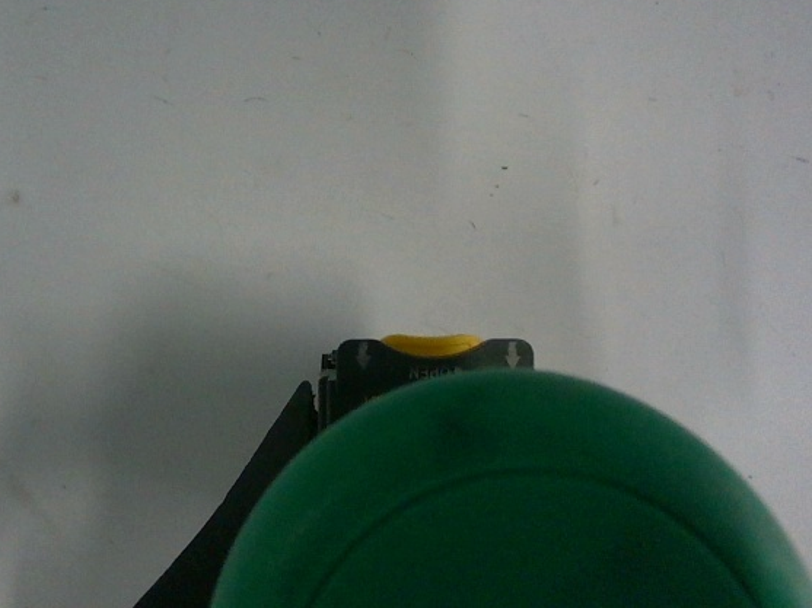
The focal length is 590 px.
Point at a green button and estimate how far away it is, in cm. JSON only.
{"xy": [506, 506], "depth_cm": 5.6}
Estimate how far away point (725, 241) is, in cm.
12.5
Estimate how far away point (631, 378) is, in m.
0.118
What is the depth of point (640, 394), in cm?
11.8
